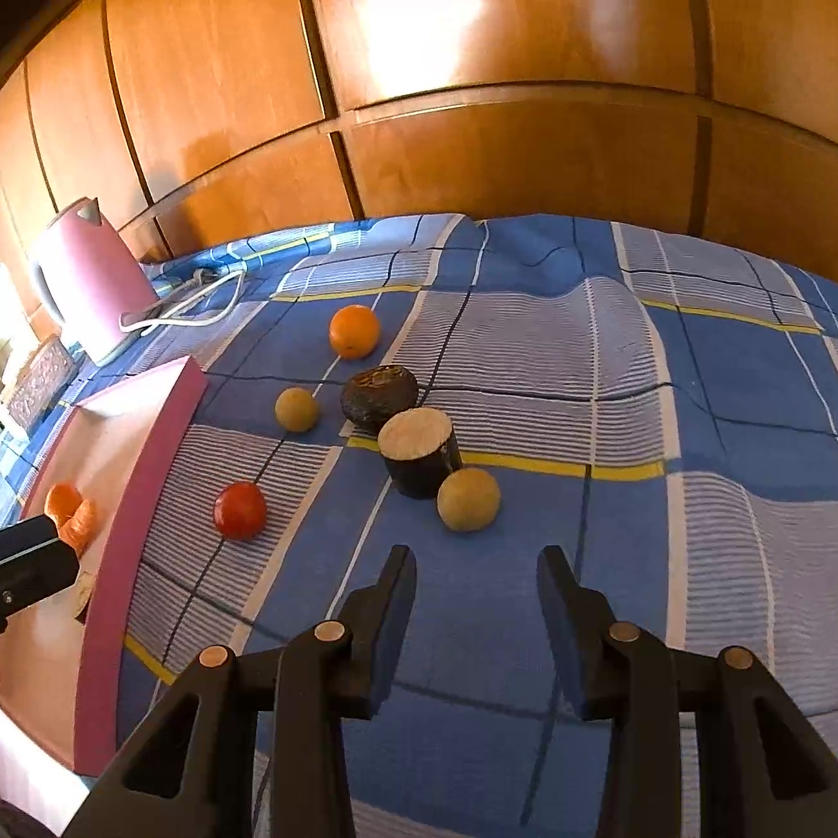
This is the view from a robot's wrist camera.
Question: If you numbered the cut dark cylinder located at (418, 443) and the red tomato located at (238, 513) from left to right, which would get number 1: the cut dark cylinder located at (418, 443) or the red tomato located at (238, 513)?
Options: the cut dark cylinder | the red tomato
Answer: the red tomato

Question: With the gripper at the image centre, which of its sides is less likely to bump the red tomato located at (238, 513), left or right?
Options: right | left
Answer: right

